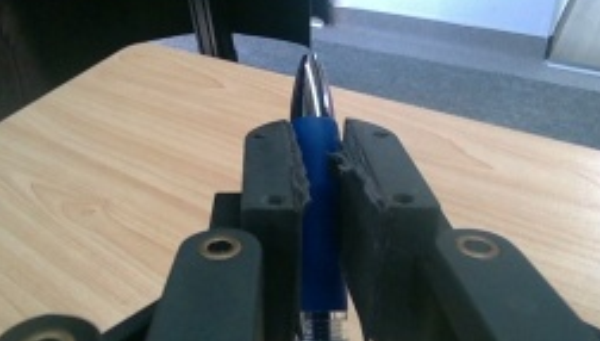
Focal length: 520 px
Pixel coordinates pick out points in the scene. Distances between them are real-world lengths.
range the spot at (565, 289) to the spot at (591, 141): 119.6 cm.
closest to lens, the spot at (60, 46) or the spot at (163, 94): The spot at (163, 94).
the spot at (41, 36) vs the spot at (565, 289) nearer: The spot at (565, 289).
distance to the spot at (591, 141) minus distance to the spot at (498, 213): 99.4 cm.
